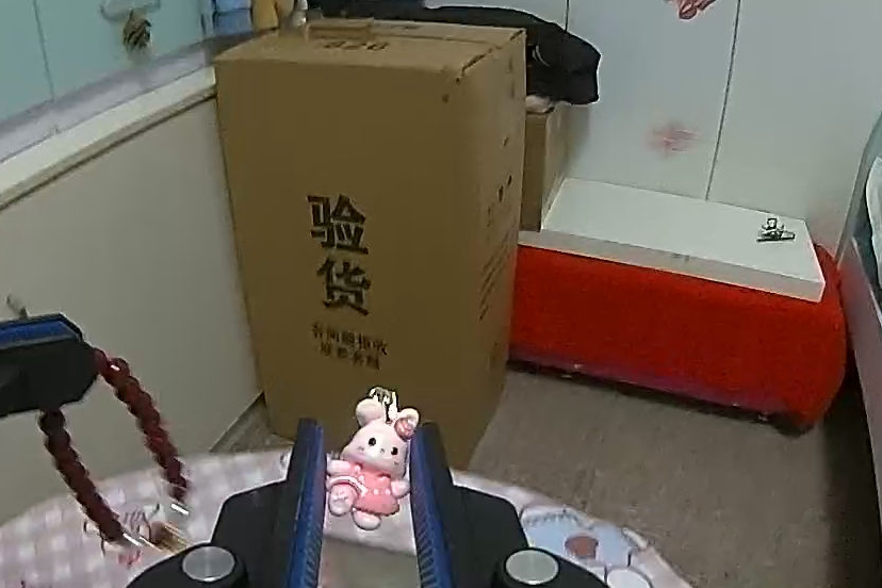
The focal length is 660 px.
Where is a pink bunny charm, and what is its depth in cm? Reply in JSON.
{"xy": [368, 479], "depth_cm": 13.3}
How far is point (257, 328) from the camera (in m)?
1.258
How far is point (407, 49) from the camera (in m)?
0.927
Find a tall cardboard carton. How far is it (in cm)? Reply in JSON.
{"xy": [374, 143], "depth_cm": 93.5}
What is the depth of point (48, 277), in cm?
82.3
